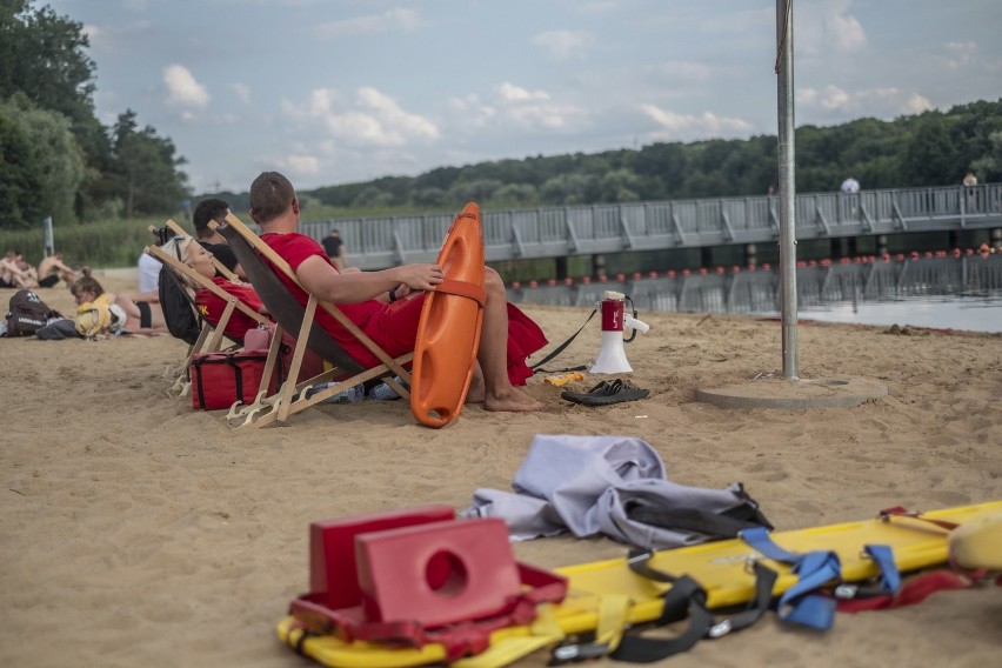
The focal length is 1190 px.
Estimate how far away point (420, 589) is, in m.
2.514
